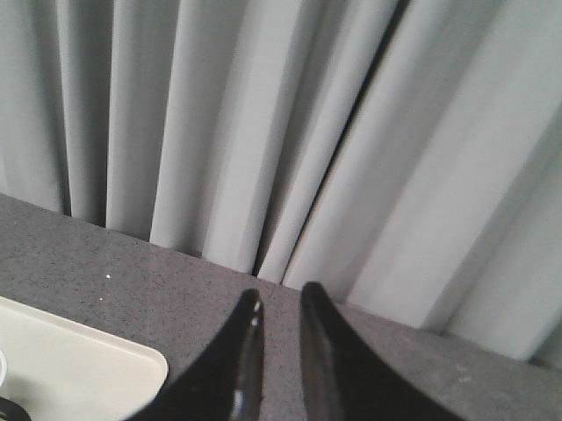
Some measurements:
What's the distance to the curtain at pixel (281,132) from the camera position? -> 60.0 cm
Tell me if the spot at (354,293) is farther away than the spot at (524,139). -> Yes
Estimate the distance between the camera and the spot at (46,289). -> 61.1 cm
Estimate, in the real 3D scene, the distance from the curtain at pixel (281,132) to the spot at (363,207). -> 16.6 cm
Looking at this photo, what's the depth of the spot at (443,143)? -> 58.2 cm
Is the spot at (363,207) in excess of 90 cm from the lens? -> No
